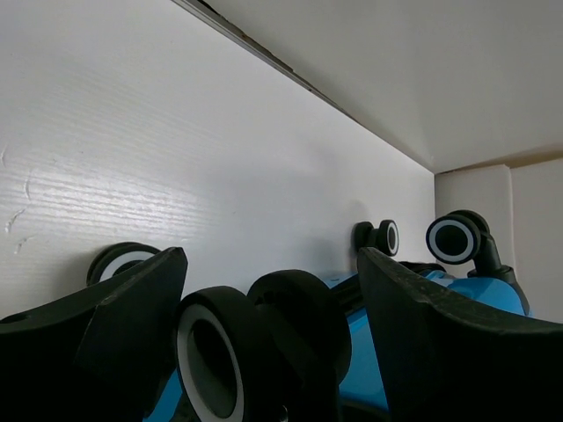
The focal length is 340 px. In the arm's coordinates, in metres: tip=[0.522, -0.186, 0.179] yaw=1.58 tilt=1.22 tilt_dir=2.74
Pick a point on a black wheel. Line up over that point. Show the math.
Black wheel: at (118, 257)
Going straight down, the gripper lands at: (119, 262)
Error right in the picture ≈ -0.010 m
Error up in the picture ≈ 0.003 m
Picture right, in the arm's axes = (cos(yaw), sin(yaw)) = (cos(1.58), sin(1.58)) = (-0.009, 1.000)
Picture up, in the arm's axes = (-sin(yaw), cos(yaw)) = (-1.000, -0.009)
Move = error right × picture right + error up × picture up = -0.010 × (-0.009, 1.000) + 0.003 × (-1.000, -0.009) = (-0.003, -0.010) m
Goal = tip + move = (0.522, -0.186) + (-0.003, -0.010) = (0.519, -0.196) m
Length of the move = √((-0.003)² + (-0.010)²) = 0.010 m
Lined up before the move (within 0.02 m)? 0.010 < 0.02, so yes
